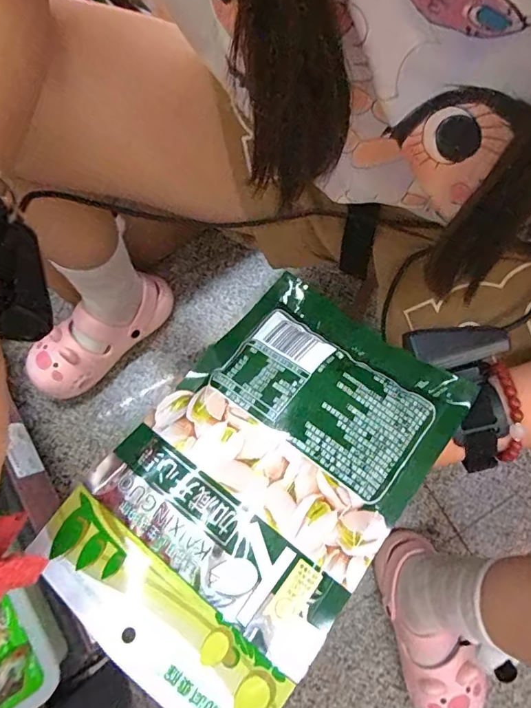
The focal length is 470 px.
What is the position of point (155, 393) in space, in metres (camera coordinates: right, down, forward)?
(-0.176, 0.066, 0.791)

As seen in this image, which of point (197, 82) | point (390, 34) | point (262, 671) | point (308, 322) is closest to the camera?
point (390, 34)

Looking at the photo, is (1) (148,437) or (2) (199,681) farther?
(1) (148,437)

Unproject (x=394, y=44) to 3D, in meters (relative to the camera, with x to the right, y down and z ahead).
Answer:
(0.061, -0.145, 0.218)

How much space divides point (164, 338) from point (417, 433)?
59.2cm

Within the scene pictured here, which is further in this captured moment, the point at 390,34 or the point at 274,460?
the point at 274,460

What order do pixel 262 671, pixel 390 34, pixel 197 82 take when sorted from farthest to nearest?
pixel 197 82
pixel 262 671
pixel 390 34

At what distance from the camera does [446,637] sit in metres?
0.589

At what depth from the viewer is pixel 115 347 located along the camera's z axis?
767 millimetres

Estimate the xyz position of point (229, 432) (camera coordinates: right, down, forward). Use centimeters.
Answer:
(-2.1, 4.8, 29.1)

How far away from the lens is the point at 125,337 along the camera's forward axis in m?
0.766

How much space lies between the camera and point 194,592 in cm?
25.8

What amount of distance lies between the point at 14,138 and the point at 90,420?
21.41 inches

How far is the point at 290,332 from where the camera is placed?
323 mm

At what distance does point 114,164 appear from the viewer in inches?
15.62

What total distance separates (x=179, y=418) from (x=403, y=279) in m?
0.254

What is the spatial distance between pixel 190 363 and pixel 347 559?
0.576 meters

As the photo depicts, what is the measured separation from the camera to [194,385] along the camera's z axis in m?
0.326

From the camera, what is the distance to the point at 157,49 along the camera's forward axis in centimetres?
37.2

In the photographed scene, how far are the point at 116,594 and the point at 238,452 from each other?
99mm

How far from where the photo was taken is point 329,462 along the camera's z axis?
0.275 m

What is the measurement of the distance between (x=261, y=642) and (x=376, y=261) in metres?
0.337

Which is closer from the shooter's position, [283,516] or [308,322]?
[283,516]
